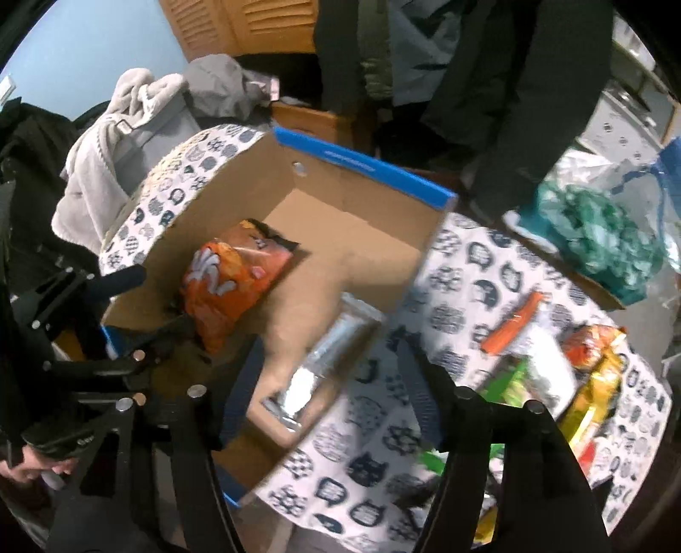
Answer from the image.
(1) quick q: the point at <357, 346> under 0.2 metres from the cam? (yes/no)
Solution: No.
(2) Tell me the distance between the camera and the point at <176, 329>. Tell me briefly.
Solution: It's about 0.136 metres away.
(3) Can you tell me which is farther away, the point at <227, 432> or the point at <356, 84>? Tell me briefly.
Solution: The point at <356, 84> is further.
